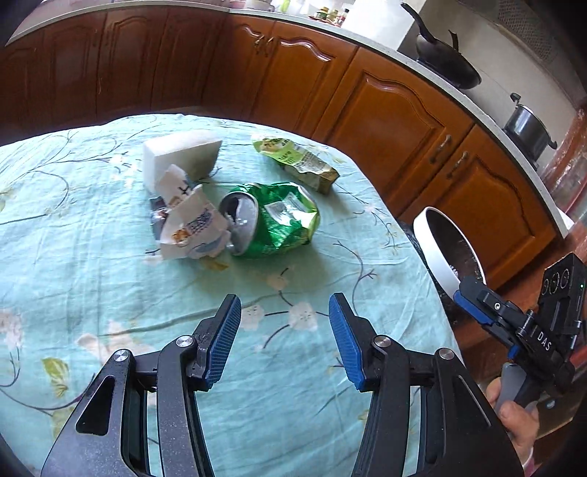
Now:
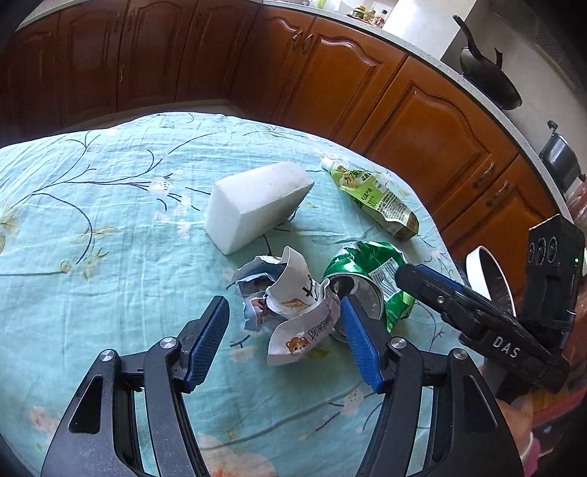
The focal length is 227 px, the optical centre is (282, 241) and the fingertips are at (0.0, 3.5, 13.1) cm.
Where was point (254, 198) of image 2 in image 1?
[166, 148]
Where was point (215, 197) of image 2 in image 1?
[143, 151]
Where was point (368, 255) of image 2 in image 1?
[269, 192]
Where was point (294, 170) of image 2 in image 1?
[204, 134]
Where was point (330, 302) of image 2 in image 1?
[206, 205]
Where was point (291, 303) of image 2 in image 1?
[174, 202]
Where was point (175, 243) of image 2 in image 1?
[122, 191]
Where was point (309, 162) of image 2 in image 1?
[240, 139]
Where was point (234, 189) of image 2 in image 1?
[153, 144]
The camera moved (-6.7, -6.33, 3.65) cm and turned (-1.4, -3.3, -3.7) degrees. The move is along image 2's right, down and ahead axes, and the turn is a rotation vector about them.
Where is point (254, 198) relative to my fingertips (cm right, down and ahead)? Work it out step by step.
In image 1: (166, 148)
Lens distortion: too large to triangulate
Depth by eye ≈ 12.8 cm
Right of the camera = (x − centre x) × depth / focal length = (254 − 282) × 12.8 / 227 = -1.6 cm
Down from the camera = (y − centre y) × depth / focal length = (198 − 241) × 12.8 / 227 = -2.4 cm
From the fingertips = (right, down, depth) − fingertips = (-1.6, -2.4, 12.8) − (0.0, 3.5, 13.1) = (-1.6, -5.9, -0.3) cm
Would closing now pinch that exact spot? no
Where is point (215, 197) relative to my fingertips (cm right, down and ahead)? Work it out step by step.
In image 1: (143, 151)
Lens distortion: too large to triangulate
Depth by eye ≈ 12.8 cm
Right of the camera ≈ -3.9 cm
Down from the camera ≈ -2.6 cm
From the fingertips = (right, down, depth) − fingertips = (-3.9, -2.6, 12.8) − (0.0, 3.5, 13.1) = (-3.9, -6.1, -0.3) cm
Would closing now pinch that exact spot? no
